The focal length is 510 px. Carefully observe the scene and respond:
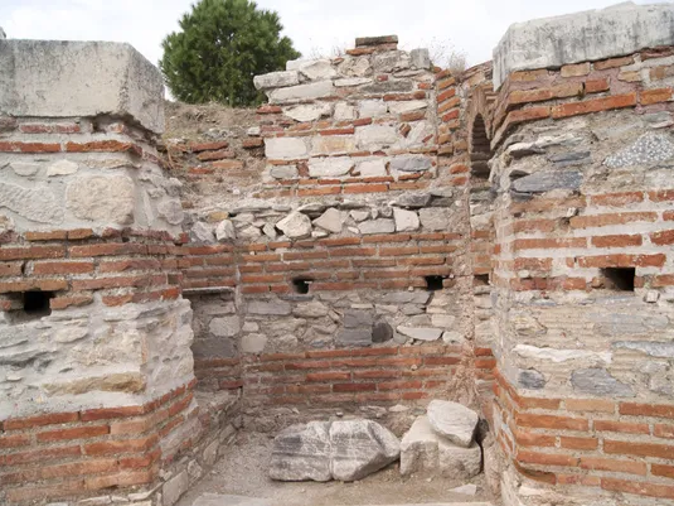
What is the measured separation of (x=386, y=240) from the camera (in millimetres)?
4101

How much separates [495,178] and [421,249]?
1014 mm

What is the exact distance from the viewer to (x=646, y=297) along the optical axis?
235cm

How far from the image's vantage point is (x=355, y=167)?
4275mm

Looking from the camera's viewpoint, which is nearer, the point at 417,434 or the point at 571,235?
the point at 571,235

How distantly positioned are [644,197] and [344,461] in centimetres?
240

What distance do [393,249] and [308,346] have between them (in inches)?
41.8

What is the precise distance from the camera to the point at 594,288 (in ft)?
8.09

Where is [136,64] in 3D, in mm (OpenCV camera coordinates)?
(-1127, -1058, 2885)

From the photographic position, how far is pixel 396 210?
410cm

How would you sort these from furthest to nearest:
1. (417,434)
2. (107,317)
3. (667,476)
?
(417,434) > (107,317) > (667,476)

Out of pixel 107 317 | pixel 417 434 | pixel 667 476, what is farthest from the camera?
pixel 417 434

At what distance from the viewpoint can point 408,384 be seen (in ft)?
13.3

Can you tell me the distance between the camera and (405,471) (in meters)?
3.37

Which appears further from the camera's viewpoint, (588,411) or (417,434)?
(417,434)

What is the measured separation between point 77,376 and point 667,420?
116 inches

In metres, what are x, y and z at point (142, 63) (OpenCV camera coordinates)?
(-1.12, -1.09, 2.96)

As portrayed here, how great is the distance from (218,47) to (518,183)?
11352 millimetres

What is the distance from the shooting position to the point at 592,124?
8.24ft

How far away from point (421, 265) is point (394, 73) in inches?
64.2

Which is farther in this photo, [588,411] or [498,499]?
[498,499]

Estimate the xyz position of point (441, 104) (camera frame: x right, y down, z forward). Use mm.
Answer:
(855, -1214, 4121)

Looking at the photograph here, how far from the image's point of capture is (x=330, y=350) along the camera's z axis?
412cm
